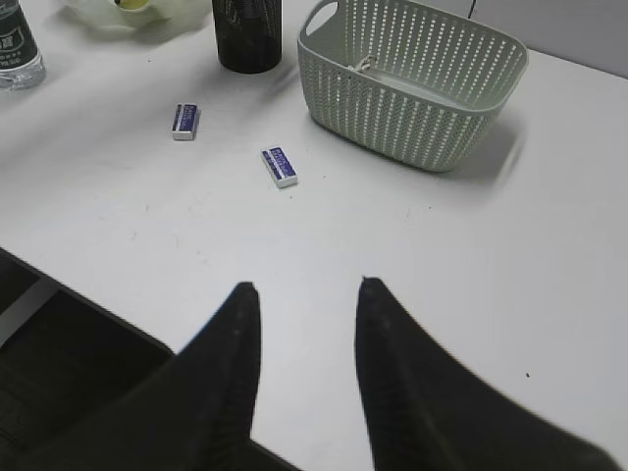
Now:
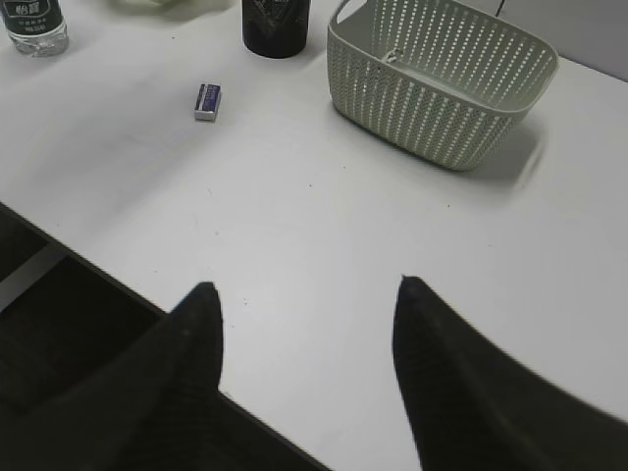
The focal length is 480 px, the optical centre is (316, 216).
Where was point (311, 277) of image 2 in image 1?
[295, 289]
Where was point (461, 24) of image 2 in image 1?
[431, 26]
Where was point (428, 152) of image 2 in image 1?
[406, 156]
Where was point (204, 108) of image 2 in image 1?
[182, 128]
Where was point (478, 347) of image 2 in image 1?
on the gripper
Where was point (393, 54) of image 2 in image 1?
[367, 61]
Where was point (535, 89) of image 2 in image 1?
[507, 86]
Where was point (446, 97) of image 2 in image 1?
[417, 101]
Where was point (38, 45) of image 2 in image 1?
[15, 78]
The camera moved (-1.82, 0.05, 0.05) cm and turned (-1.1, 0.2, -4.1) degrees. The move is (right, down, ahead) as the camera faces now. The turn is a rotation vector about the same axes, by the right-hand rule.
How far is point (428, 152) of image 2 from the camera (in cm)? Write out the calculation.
Same point in image 1: (406, 156)
Lens distortion: small
With the camera's turn undone = (406, 156) rotated by (1.1, -0.2, 4.1) degrees = (409, 153)
Shift in x = 409 − 428 = -19 px
Pixels from centre = 409 − 316 = 93 px
Depth = (focal length × move right − pixels from centre × move ahead) ÷ shift = (480 × (-1.82) − 93 × 0.05) ÷ (-19) = (-873.6 − 4.65) ÷ (-19) = -878.25 ÷ (-19) = 46.2 cm
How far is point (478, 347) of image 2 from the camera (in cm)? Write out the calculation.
Same point in image 1: it moves with the camera, so can't triangulate
Estimated depth ≈ 8.7 cm
